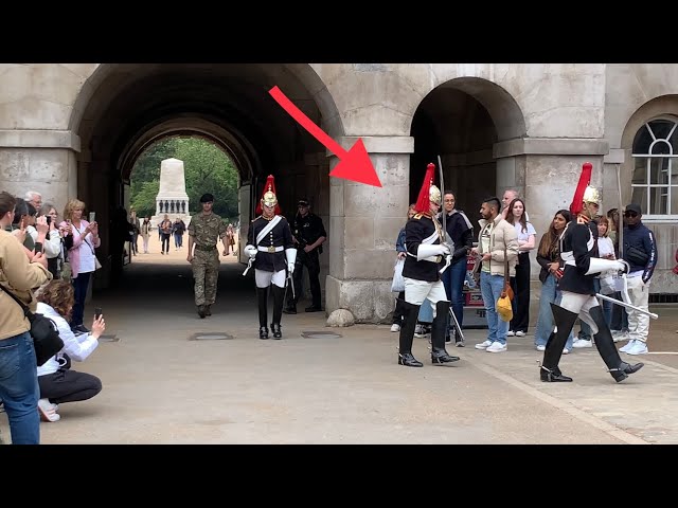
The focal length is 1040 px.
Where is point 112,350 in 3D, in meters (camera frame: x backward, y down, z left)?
(-11.30, 1.05, 2.46)

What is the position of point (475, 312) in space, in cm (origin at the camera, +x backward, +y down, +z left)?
(-1388, 78, -182)

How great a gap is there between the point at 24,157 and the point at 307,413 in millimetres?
6711

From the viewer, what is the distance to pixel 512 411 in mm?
8047

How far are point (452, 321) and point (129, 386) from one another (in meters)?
4.56

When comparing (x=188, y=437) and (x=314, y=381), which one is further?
(x=314, y=381)

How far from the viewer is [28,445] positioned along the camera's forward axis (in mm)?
5969

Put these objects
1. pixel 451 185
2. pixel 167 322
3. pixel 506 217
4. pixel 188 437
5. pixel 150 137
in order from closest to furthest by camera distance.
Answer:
pixel 188 437
pixel 506 217
pixel 167 322
pixel 451 185
pixel 150 137

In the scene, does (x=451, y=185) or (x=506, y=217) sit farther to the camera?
(x=451, y=185)

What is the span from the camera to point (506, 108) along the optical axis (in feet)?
46.5

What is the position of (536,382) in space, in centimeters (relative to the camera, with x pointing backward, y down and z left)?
(-948, 117, -180)

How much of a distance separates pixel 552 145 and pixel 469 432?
24.0 feet

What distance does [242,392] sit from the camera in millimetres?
8805

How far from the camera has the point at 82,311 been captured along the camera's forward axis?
12.2 meters

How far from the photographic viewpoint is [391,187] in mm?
13578

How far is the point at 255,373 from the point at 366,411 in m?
2.10

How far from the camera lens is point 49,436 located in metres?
7.10

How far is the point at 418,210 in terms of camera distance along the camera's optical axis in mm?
10359

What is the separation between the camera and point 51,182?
42.7ft

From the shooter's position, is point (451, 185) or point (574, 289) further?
point (451, 185)

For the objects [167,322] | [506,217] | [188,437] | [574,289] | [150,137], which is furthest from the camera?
[150,137]

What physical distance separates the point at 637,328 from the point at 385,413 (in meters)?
4.69

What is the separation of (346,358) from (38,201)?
3514 mm
